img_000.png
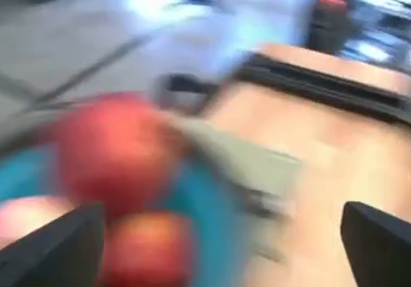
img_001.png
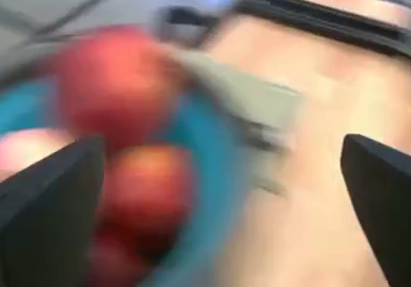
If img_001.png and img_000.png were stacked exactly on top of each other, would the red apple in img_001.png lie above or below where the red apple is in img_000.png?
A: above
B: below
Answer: A
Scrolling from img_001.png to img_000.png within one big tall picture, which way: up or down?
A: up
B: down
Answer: A
